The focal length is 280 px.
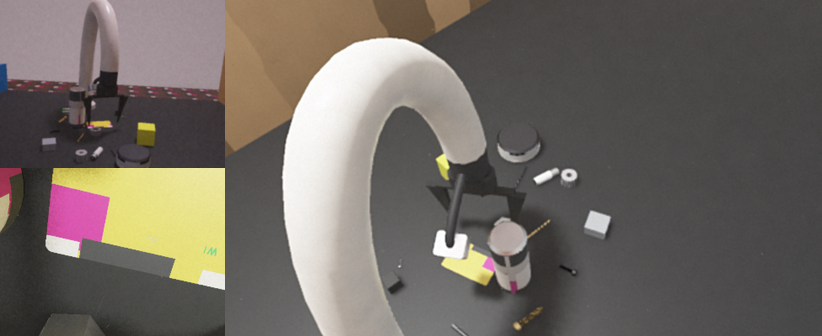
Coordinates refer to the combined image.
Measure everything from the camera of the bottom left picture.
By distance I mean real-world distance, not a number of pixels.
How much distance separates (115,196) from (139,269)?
0.03 metres

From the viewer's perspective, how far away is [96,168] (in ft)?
0.36

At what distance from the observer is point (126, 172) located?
10.8 centimetres

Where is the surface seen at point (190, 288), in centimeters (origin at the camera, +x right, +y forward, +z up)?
(3.6, 12.7, -1.7)

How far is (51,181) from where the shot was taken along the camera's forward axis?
11.3cm

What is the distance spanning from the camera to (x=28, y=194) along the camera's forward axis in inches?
4.59

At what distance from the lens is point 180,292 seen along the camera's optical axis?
0.13 meters

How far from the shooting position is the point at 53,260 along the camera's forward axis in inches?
5.02

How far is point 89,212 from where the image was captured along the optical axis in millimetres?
116

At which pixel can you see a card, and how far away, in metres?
(155,204), 0.112 metres

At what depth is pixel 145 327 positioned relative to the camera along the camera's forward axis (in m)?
0.14

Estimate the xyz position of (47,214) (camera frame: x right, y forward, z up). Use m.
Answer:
(-0.026, 0.119, 0.015)
